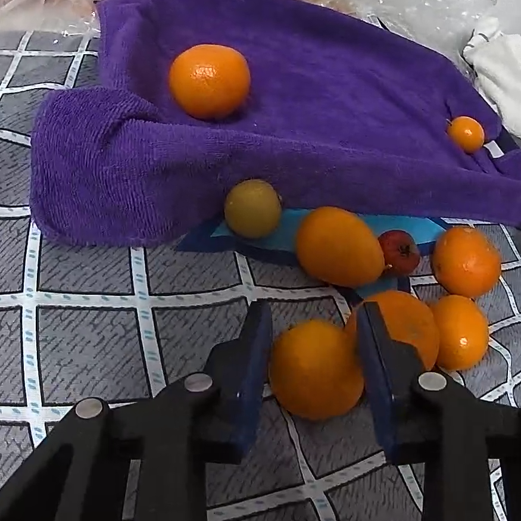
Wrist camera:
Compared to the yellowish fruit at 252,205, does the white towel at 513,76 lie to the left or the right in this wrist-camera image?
right
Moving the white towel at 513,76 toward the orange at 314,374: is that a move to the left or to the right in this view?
left
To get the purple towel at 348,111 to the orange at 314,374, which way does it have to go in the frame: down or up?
down
